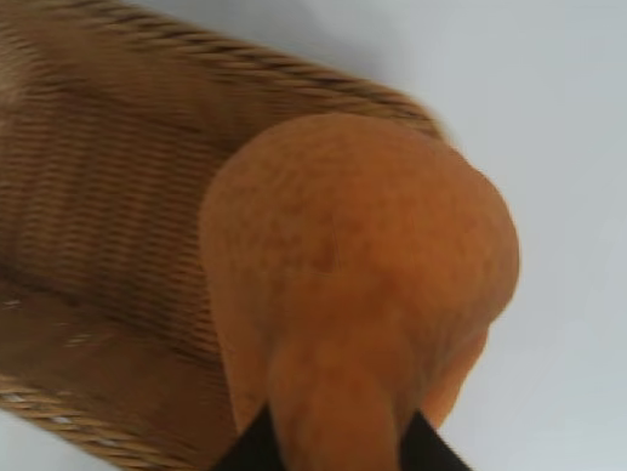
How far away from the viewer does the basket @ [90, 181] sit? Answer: About 0.333m.
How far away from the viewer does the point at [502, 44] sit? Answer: About 0.333m.
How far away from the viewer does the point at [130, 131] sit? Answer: About 0.331m.
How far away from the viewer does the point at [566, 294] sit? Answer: About 0.319m.
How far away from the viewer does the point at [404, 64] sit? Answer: About 0.330m.
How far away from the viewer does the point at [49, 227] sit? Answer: About 0.336m.
